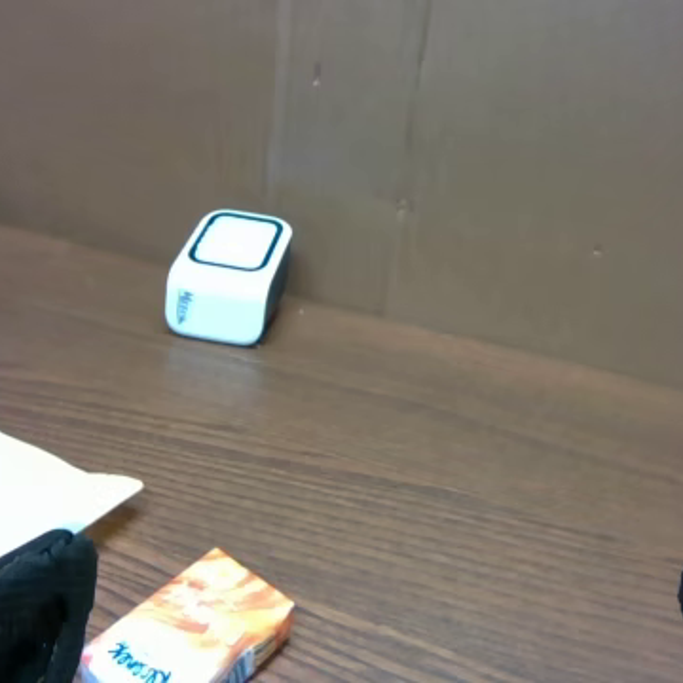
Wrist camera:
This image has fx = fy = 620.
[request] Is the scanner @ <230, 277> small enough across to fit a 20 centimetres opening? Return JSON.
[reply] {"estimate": true}
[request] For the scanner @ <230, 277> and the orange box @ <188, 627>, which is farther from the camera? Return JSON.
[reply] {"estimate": "scanner"}
